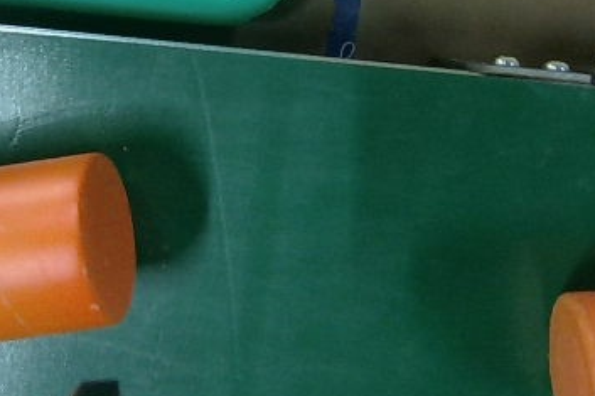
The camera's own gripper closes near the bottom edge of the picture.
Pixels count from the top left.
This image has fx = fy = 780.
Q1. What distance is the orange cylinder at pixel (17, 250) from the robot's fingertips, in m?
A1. roughly 0.089 m

